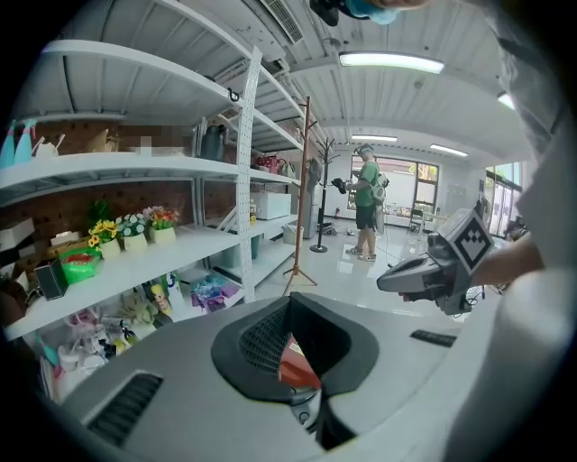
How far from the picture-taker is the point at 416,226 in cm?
370.6

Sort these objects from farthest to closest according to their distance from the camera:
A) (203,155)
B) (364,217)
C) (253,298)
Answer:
(364,217)
(253,298)
(203,155)

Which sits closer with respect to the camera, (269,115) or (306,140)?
(306,140)

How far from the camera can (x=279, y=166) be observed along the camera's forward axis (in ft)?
4.57

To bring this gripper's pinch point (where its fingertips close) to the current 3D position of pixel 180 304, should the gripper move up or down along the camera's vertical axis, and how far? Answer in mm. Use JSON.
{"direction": "down", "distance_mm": 404}

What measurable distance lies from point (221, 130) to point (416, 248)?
12.473 ft

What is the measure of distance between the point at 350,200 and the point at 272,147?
422.5cm

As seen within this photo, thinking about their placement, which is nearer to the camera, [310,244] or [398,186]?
[310,244]

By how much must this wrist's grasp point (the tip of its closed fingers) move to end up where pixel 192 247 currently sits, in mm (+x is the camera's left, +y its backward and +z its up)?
(515, -498, -34)

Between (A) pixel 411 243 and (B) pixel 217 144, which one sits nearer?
(B) pixel 217 144

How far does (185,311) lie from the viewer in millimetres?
641

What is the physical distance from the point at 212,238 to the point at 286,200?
93.1 centimetres

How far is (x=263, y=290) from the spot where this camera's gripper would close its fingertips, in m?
1.24

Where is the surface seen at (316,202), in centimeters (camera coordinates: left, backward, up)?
(-51.3, -262.9, 55.8)

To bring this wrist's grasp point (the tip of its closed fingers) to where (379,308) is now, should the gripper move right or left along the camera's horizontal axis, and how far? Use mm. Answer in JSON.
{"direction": "right", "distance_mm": 775}

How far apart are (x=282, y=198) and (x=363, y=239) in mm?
1441

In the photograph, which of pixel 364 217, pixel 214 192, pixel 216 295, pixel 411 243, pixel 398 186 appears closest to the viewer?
pixel 216 295

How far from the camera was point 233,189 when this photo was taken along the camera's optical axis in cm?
146.8

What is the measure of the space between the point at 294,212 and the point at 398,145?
4743mm

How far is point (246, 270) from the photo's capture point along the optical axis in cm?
93.8

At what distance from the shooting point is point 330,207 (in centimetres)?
516.6

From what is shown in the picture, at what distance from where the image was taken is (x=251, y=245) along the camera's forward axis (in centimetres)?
130.8

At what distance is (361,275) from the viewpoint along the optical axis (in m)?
1.49

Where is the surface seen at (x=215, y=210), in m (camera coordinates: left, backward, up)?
(0.795, -1.325, 0.212)

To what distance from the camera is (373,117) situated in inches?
93.60

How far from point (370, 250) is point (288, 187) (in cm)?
181.7

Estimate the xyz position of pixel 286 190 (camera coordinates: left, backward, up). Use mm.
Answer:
(88, -2465, 743)
